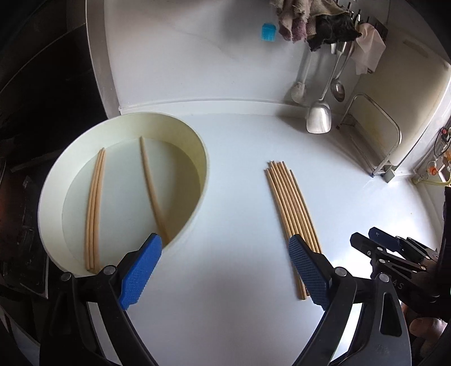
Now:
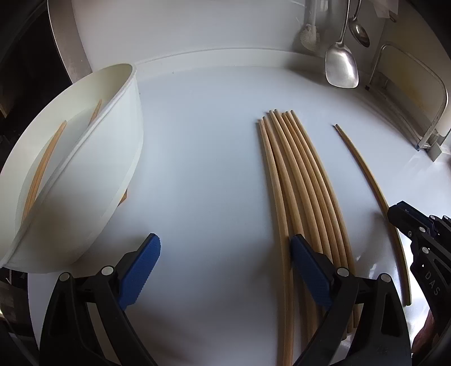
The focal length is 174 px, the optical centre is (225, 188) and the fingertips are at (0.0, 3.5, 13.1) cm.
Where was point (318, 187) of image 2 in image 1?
[304, 219]
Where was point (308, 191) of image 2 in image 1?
[297, 224]
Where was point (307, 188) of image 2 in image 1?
[296, 222]
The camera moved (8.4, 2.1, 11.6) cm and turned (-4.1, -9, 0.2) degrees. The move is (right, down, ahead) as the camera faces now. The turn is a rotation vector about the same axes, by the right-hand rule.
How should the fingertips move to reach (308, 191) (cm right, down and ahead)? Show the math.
In image 1: (297, 224)
Lens distortion: too large to triangulate
Depth ≈ 13.6 cm
Right of the camera ≈ 7.0 cm
Down from the camera ≈ 0.3 cm
Offset = (right, down, depth) − fingertips = (7.0, 0.3, 13.6) − (0.0, 3.5, 13.1) = (7.0, -3.2, 0.5) cm
Between the fingers? no
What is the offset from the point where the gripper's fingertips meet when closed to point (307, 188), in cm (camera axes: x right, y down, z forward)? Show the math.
In image 1: (296, 222)
Lens distortion: too large to triangulate
Depth ≈ 13.7 cm
Right of the camera ≈ 7.1 cm
Down from the camera ≈ 0.0 cm
Offset = (right, down, depth) − fingertips = (7.1, 0.0, 13.7) − (0.0, 3.5, 13.1) = (7.1, -3.5, 0.6) cm
Between the fingers? no
